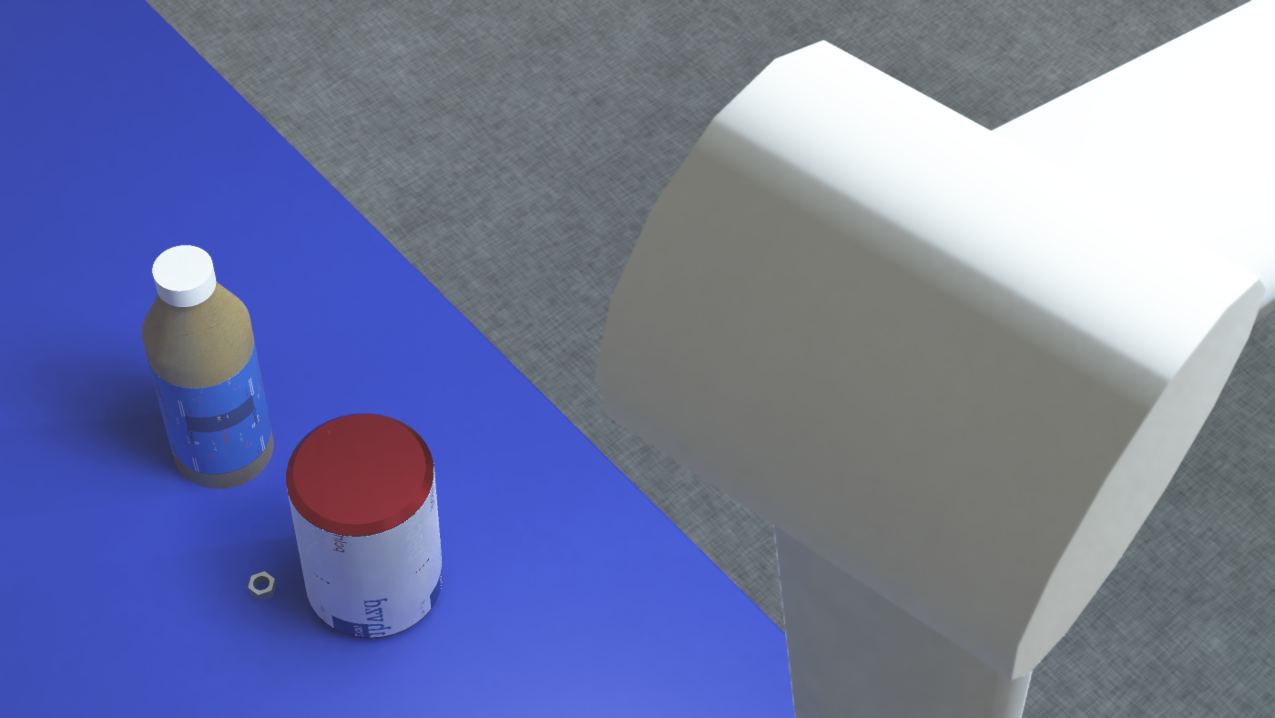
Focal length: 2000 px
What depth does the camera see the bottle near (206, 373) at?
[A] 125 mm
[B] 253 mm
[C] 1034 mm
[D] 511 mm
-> C
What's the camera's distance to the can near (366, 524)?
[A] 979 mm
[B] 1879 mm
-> A
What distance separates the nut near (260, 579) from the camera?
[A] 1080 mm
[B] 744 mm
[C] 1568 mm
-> A
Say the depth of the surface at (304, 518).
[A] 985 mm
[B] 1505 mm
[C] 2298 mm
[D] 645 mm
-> A
